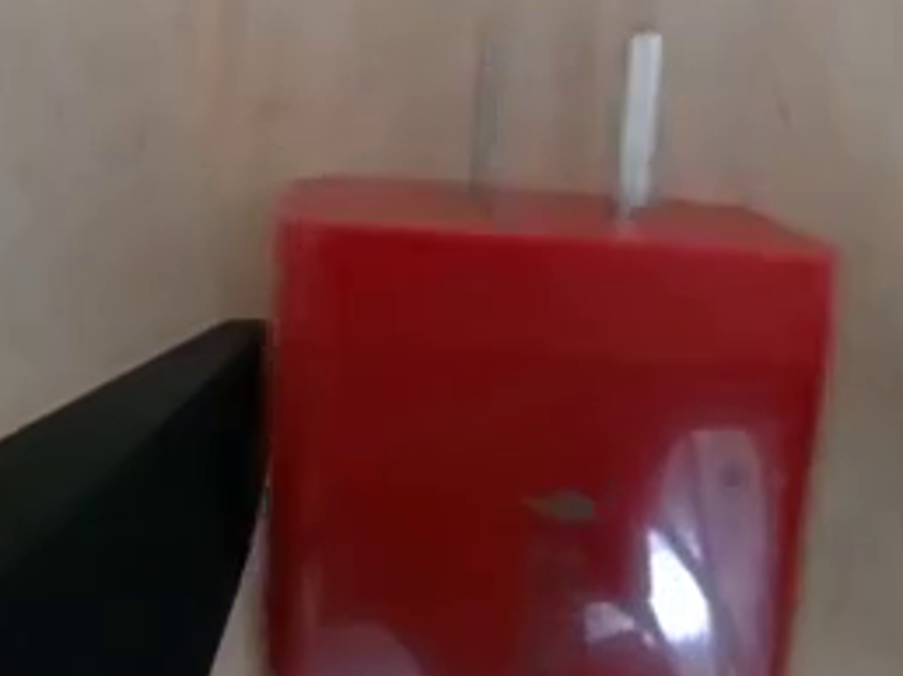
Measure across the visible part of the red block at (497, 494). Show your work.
Physical size ≈ 4.0 cm
Edge pixels: (274, 485), (802, 507)
Size in pixels = √((802 − 274)² + (507 − 485)²) = 528 px
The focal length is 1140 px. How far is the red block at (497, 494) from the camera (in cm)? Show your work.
Distance = focal length × physical size / size in pixels = 1140 × 4.0 / 528 = 8.6 cm
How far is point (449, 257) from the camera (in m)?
0.08
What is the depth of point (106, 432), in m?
0.08
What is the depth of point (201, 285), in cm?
11.0
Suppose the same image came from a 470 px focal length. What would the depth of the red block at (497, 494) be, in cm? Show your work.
Distance = focal length × physical size / size in pixels = 470 × 4.0 / 528 = 3.6 cm
